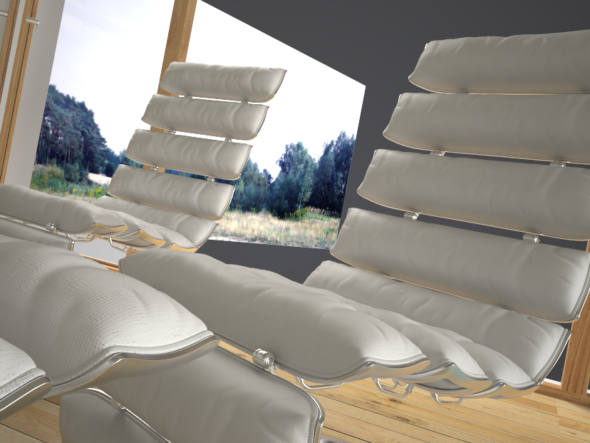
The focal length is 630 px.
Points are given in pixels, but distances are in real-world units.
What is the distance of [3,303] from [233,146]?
5.72 feet

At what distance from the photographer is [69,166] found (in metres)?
17.9

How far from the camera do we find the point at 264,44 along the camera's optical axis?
273 cm

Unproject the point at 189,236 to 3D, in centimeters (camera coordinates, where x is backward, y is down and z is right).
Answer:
(-203, 5, -34)

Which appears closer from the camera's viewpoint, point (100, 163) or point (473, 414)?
point (473, 414)

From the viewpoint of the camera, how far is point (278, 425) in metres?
0.66

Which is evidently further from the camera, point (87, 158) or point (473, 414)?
point (87, 158)

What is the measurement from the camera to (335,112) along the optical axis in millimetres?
2604

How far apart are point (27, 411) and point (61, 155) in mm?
17593

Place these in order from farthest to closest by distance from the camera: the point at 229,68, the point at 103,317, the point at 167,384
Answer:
the point at 229,68, the point at 167,384, the point at 103,317

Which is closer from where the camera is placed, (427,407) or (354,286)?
(354,286)

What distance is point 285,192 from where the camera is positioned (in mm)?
2671

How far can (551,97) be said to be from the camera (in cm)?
125

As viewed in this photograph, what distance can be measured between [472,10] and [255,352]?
2.04m

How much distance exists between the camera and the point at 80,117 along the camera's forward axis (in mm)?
17870

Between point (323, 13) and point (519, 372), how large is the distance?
2.00 meters

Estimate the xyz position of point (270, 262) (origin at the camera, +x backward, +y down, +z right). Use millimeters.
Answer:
(-2683, 174, -105)

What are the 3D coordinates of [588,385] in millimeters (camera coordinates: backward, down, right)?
(-2252, 568, 1020)

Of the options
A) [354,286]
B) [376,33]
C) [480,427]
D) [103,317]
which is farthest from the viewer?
[376,33]

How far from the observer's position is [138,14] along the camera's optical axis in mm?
18840

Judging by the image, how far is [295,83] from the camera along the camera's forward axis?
2670 millimetres

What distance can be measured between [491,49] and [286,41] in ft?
4.68

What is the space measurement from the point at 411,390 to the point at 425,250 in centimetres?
38
